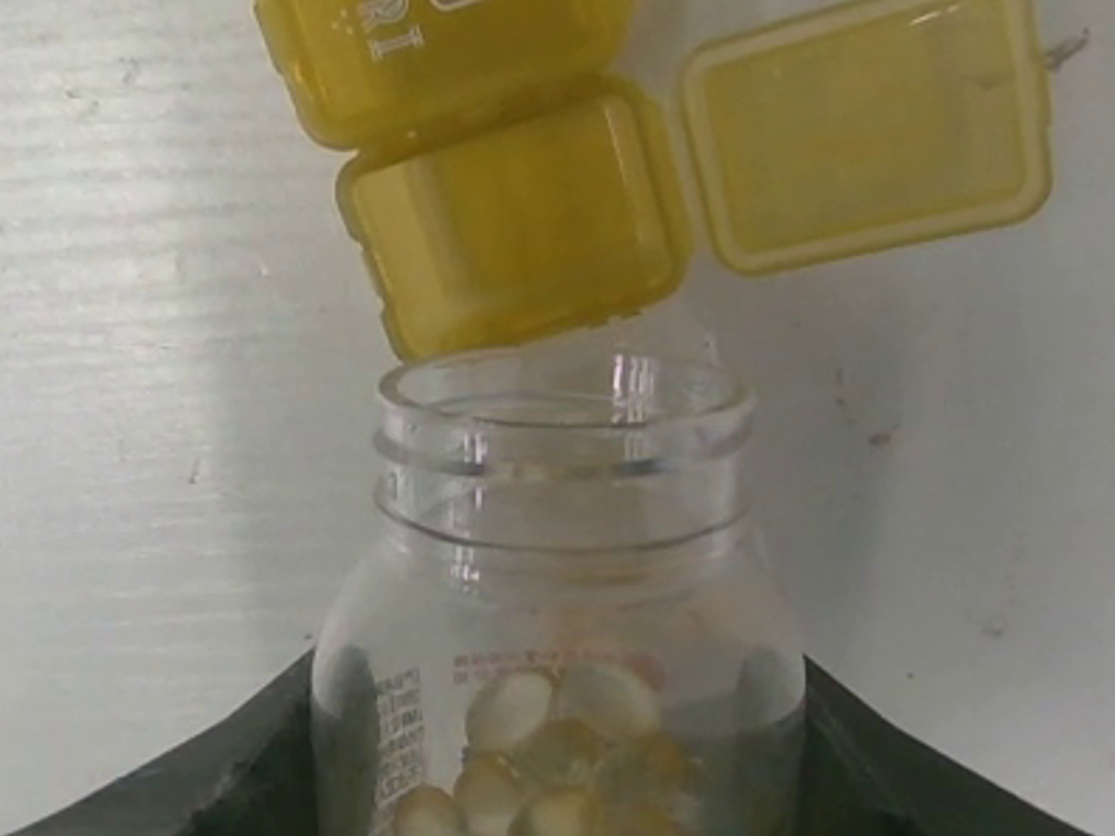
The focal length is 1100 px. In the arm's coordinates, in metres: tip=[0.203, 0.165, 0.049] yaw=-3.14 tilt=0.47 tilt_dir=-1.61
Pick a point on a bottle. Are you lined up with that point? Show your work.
Bottle: at (561, 665)
Going straight down, the gripper lands at: (559, 655)
Gap right in the image ≈ -0.001 m
Gap up in the image ≈ 0.027 m
Image right, in the arm's axes = (cos(yaw), sin(yaw)) = (cos(-3.14), sin(-3.14)) = (-1.000, -0.002)
Image up, in the arm's axes = (-sin(yaw), cos(yaw)) = (0.002, -1.000)
Move = gap right × image right + gap up × image up = -0.001 × (-1.000, -0.002) + 0.027 × (0.002, -1.000) = (0.001, -0.027) m
Goal = tip + move = (0.203, 0.165) + (0.001, -0.027) = (0.204, 0.138) m
Distance to move = √(0.001² + (-0.027)²) = 0.027 m
Lined up (within 0.02 m)? 0.027 ≥ 0.02, so no
